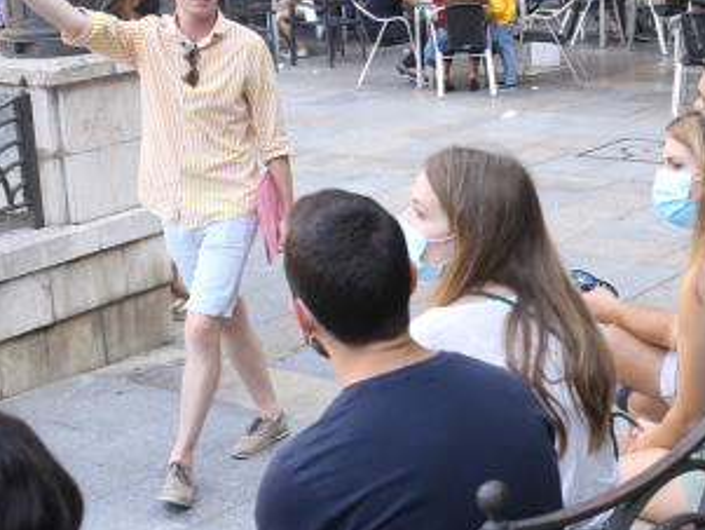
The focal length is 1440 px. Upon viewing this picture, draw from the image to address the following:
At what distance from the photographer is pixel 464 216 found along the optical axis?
10.6 feet

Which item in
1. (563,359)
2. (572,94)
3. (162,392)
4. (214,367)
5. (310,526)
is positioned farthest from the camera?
(572,94)

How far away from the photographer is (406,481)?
2.38m

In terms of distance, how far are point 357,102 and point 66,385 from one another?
6.91 metres

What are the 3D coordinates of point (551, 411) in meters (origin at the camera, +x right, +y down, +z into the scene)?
(0.43, 0.32, 3.11)

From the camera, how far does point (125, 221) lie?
6.39 metres

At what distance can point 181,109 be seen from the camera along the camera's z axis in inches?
193

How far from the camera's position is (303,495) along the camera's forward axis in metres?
2.38

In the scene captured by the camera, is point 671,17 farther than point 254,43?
Yes

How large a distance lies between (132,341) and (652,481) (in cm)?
402

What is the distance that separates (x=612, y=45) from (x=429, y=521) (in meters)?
13.9

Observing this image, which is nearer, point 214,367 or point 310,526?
point 310,526

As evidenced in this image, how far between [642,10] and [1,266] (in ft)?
37.9

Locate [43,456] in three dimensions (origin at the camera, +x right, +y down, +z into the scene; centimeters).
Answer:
(-41, 25, 198)

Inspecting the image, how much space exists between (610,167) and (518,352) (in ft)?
21.6

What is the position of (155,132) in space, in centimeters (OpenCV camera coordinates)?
(-66, -45, 498)

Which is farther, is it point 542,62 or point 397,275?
point 542,62

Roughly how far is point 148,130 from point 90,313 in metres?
1.59

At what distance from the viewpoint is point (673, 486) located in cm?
381

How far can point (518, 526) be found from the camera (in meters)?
2.40

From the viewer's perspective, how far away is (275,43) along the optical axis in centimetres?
1527

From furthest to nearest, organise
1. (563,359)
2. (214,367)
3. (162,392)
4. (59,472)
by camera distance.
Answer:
(162,392), (214,367), (563,359), (59,472)

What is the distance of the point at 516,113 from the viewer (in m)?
11.7
